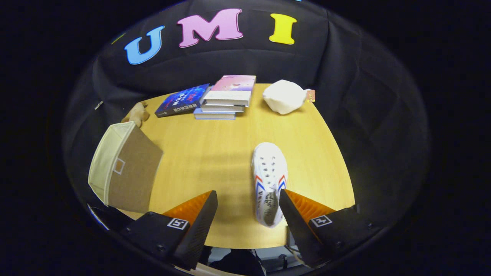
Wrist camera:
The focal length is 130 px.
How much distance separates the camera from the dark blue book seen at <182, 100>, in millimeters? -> 465 mm
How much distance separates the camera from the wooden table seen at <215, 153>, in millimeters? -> 360 mm
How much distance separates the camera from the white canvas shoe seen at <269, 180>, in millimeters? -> 259 mm
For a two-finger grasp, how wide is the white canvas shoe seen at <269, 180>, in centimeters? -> 6.9 cm
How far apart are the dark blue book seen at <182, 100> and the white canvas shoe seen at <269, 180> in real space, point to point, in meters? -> 0.496 m
